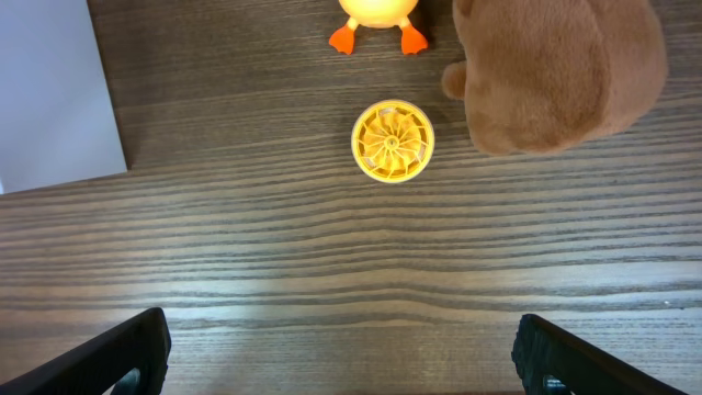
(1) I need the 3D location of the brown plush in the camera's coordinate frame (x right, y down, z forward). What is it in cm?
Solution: (9.4, -5.1, 15.6)
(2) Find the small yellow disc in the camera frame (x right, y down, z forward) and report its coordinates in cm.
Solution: (2.8, -4.1, 21.9)
